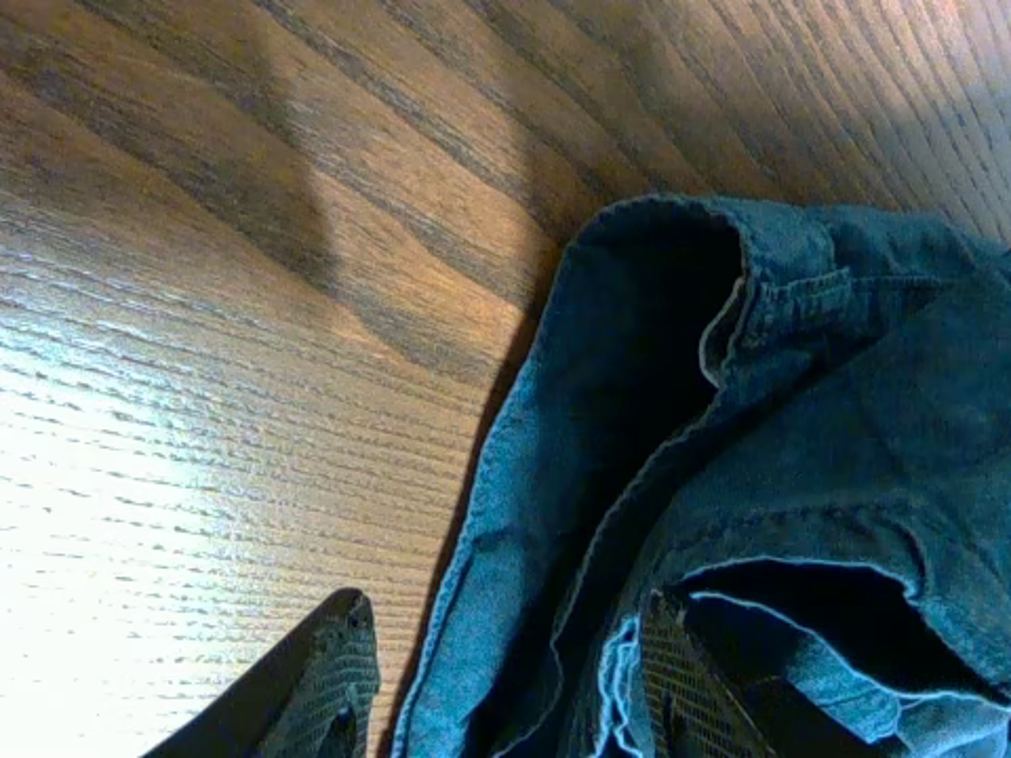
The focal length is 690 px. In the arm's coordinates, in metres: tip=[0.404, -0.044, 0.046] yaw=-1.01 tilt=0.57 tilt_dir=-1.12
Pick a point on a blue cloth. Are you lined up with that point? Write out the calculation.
Blue cloth: at (833, 396)
Where the gripper would land: (354, 430)
Gap right in the image ≈ 0.080 m
Gap up in the image ≈ 0.007 m
Image right, in the arm's axes = (cos(yaw), sin(yaw)) = (cos(-1.01), sin(-1.01)) = (0.532, -0.847)
Image up, in the arm's axes = (-sin(yaw), cos(yaw)) = (0.847, 0.532)
Move = gap right · image right + gap up · image up = 0.080 · (0.532, -0.847) + 0.007 · (0.847, 0.532) = (0.048, -0.064) m
Target = tip + move = (0.404, -0.044) + (0.048, -0.064) = (0.452, -0.108) m
Length of the move = √(0.048² + (-0.064)²) = 0.080 m
Lined up (within 0.02 m)? 0.080 ≥ 0.02, so no
